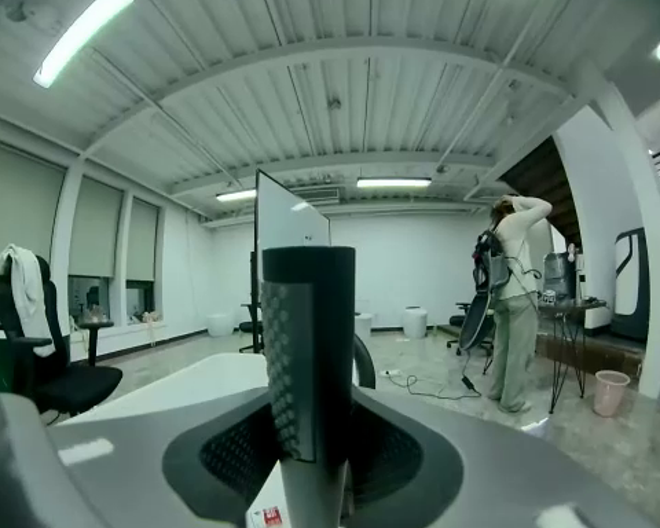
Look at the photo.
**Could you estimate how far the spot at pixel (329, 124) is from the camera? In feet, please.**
7.7 ft

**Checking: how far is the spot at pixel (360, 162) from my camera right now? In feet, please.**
9.5 ft

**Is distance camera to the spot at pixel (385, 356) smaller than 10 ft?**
yes

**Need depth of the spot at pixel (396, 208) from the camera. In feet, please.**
13.3 ft

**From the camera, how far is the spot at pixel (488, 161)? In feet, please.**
9.0 ft

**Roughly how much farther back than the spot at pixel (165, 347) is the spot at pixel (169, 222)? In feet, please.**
1.9 ft

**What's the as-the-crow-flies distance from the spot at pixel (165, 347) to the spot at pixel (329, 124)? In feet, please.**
13.8 ft

